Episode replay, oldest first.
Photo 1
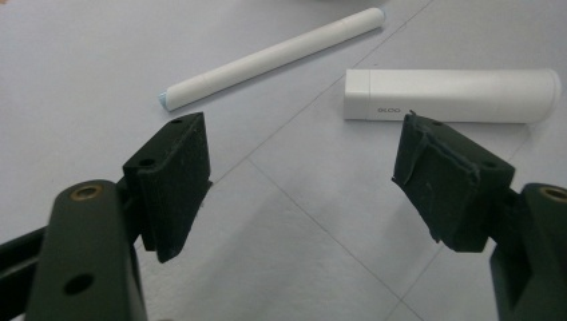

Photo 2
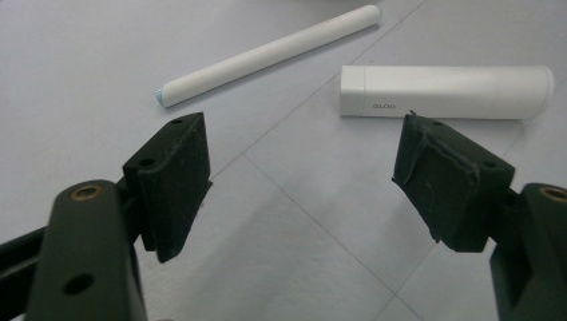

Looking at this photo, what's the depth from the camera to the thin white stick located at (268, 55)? 17 cm.
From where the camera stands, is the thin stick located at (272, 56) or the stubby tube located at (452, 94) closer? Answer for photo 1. The stubby tube.
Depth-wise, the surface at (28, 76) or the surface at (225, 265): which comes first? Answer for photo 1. The surface at (225, 265).
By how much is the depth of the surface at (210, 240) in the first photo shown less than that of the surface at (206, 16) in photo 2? 9 cm.
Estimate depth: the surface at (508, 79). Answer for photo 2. 13 cm.
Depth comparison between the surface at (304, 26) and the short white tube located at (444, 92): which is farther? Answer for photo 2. The surface at (304, 26).
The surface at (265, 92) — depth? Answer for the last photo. 17 cm.
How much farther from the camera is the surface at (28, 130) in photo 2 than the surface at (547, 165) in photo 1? 5 cm.
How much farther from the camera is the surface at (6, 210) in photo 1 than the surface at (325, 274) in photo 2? 3 cm.
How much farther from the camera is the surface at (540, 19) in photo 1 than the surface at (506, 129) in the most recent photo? 3 cm.
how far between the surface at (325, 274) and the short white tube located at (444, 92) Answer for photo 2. 10 cm.
